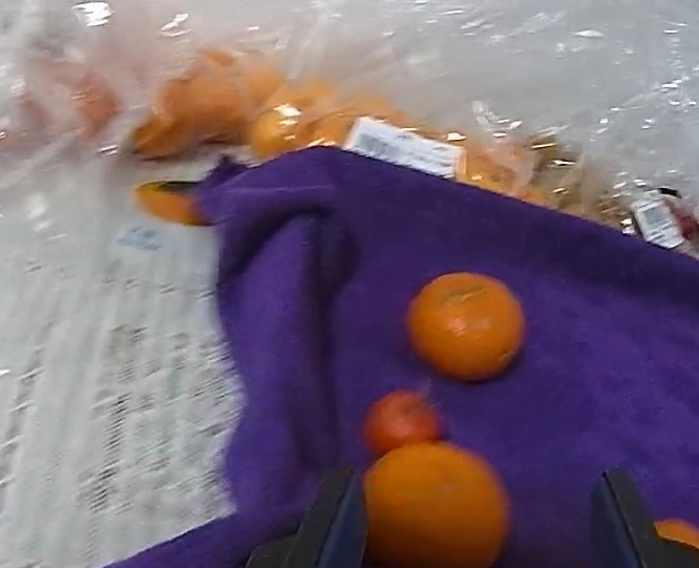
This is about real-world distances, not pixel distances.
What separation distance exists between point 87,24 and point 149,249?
96mm

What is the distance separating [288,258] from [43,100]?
127 millimetres

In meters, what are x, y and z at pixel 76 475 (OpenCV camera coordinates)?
(-0.080, 0.052, 0.166)

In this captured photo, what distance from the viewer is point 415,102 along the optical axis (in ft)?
1.143

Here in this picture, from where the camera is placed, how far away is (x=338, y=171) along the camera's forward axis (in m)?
0.282

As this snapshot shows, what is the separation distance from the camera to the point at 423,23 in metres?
0.352

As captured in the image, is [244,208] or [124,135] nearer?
[244,208]

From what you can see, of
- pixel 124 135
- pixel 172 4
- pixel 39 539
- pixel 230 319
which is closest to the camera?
pixel 39 539

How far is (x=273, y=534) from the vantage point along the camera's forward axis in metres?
0.127

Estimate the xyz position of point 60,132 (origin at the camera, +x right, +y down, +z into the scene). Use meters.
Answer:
(-0.119, -0.061, 0.239)

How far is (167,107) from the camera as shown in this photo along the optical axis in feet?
0.983

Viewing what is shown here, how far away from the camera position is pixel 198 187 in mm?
295

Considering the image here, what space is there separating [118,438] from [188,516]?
33 mm

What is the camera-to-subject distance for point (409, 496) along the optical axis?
15.5cm

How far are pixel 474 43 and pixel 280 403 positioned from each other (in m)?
0.275

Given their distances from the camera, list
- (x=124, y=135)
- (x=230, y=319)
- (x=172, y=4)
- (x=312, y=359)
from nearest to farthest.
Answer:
(x=312, y=359) < (x=230, y=319) < (x=124, y=135) < (x=172, y=4)

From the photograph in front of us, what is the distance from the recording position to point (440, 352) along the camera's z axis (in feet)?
0.734

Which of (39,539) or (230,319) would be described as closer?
(39,539)

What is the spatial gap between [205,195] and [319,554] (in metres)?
0.208

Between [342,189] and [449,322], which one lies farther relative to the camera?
[342,189]

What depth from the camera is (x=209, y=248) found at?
10.49 inches

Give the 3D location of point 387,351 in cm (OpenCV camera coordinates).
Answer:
(1.4, 2.5, 23.7)

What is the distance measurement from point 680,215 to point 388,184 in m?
0.195
